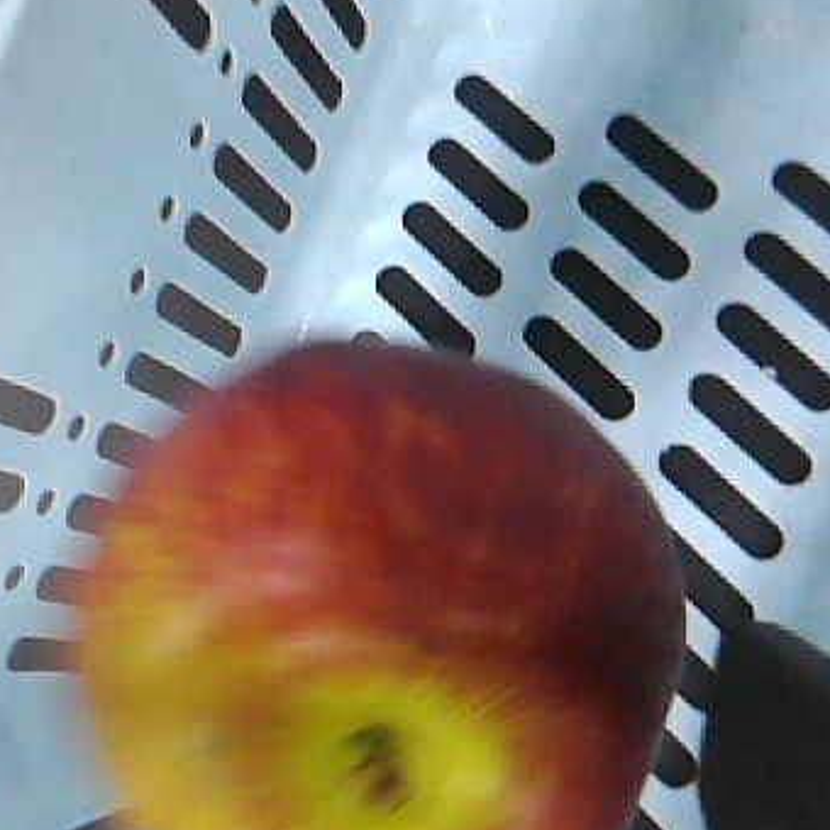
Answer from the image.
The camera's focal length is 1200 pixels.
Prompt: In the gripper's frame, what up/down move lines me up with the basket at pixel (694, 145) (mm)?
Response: up 26 mm

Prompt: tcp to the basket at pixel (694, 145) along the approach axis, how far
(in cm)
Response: ~20.0 cm

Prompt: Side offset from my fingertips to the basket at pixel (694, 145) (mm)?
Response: right 97 mm

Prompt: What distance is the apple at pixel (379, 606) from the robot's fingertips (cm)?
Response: ~1.3 cm

